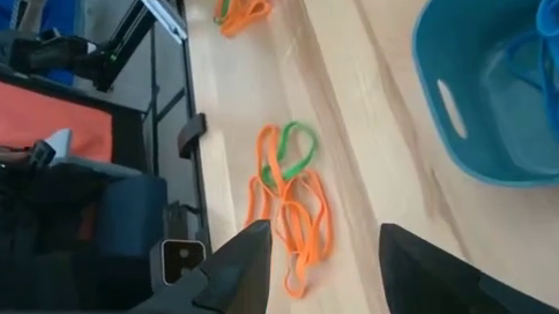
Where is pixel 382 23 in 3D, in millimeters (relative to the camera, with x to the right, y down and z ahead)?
(76, -98, 275)

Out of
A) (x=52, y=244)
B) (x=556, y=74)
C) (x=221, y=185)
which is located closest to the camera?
(x=556, y=74)

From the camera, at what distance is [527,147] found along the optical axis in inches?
7.24

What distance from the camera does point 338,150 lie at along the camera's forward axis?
27.9cm

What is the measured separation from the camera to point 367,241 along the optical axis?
0.244 metres

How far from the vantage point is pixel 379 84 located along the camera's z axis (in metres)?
0.265

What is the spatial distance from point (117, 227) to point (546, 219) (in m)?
1.326

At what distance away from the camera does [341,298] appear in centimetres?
24.9

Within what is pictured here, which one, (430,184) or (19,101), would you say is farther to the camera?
(19,101)

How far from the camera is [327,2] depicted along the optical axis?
12.76 inches

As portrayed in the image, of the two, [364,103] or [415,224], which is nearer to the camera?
[415,224]

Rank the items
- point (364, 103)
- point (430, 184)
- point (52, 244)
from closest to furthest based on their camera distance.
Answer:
1. point (430, 184)
2. point (364, 103)
3. point (52, 244)

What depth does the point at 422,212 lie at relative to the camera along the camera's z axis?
0.221 m

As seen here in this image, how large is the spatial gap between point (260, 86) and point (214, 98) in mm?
80

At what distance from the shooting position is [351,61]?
0.289 metres

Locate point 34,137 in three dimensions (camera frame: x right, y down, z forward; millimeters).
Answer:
(-1282, -98, 1993)

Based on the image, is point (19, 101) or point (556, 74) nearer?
point (556, 74)

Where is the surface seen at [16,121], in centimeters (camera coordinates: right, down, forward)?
(-137.4, -18.3, 200.0)

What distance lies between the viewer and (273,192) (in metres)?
0.317

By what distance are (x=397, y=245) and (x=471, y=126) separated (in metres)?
0.122

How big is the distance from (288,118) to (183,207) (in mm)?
155

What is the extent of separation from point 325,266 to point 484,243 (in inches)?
4.35

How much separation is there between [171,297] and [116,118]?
2657 millimetres
